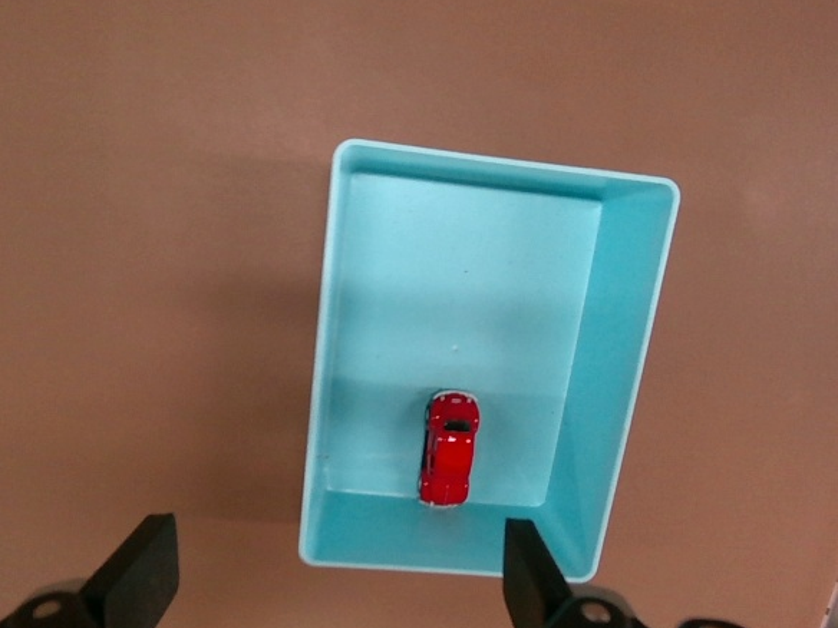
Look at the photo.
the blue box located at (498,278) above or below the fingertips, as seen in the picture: above
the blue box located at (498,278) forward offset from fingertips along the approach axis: 33.4 cm
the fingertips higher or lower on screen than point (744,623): higher
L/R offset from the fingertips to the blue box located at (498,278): right by 11.6 cm
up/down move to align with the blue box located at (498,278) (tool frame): up by 6.7 cm
